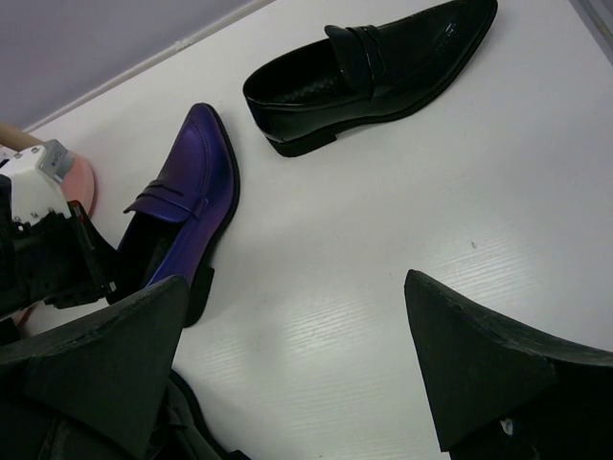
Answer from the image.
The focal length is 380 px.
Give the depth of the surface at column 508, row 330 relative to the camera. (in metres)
0.086 m.
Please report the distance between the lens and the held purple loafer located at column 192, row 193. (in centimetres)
45.4 cm.
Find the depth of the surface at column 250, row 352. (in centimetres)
44.0 cm.
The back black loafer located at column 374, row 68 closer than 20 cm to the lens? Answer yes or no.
No.
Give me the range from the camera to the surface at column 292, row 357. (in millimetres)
421 mm.
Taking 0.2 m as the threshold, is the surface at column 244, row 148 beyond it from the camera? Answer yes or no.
Yes.
